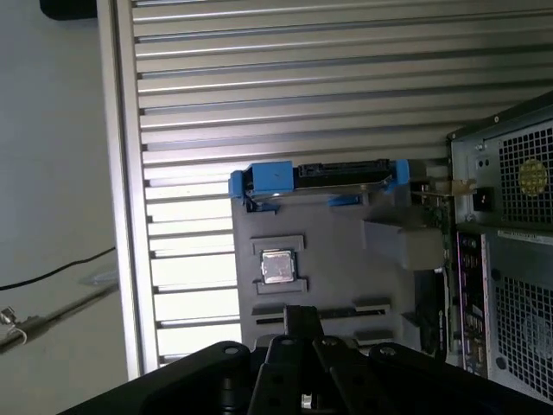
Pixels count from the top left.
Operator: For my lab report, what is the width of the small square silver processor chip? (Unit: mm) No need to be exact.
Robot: 35
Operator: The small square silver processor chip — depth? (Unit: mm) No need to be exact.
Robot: 361
